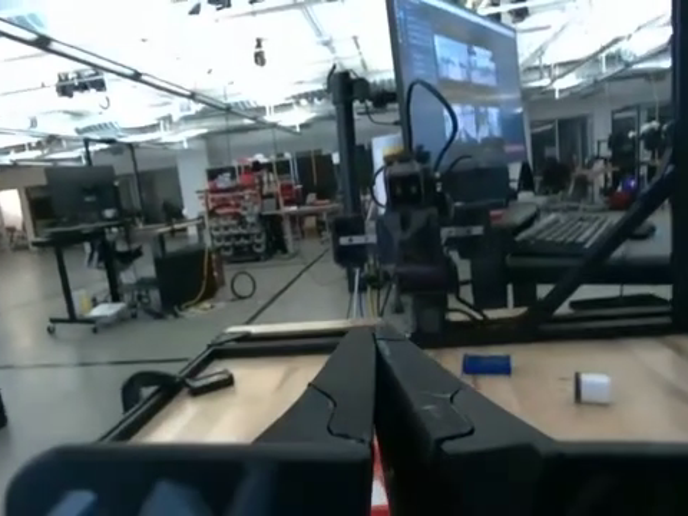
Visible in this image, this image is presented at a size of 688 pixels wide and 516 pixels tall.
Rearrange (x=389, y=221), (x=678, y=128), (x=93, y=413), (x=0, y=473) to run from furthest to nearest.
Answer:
(x=93, y=413), (x=0, y=473), (x=678, y=128), (x=389, y=221)

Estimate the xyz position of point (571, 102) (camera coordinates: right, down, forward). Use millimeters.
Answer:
(2338, -1604, 4851)

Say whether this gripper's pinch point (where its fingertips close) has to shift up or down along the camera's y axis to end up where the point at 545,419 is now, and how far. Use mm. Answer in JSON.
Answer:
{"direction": "down", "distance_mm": 149}

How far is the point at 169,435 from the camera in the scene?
53.6 cm

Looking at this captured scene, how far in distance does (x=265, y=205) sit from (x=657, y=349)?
4879 mm

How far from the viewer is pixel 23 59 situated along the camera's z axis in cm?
480.9

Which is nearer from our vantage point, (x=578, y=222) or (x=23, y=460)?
(x=578, y=222)

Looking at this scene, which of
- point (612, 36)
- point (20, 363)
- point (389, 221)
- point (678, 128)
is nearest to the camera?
point (389, 221)

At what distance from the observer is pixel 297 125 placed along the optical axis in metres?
5.271

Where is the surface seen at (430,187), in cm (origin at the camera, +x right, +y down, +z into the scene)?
(10.7, -8.8, 58.2)

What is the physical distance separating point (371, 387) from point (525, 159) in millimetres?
1565

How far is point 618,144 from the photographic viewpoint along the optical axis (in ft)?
15.632

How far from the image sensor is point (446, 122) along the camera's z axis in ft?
3.679

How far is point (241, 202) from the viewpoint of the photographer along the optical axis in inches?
204.57

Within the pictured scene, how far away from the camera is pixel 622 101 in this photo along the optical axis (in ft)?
15.907

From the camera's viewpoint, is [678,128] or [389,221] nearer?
[389,221]

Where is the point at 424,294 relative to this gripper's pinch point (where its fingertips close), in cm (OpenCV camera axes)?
(11.5, 3.6, 60.1)

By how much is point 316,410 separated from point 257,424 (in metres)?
0.518

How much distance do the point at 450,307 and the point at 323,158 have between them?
467.3cm

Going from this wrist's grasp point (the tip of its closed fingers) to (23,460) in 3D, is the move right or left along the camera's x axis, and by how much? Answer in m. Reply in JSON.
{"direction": "left", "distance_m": 1.422}

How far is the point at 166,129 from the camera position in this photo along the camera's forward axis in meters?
5.173

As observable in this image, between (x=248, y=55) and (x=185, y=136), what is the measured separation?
3.744 ft

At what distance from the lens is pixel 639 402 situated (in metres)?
0.502

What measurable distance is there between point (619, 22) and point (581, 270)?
531.2cm

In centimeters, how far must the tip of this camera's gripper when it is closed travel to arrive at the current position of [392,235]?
43.7

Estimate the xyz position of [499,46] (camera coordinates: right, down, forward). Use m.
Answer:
(0.458, -0.624, 1.384)
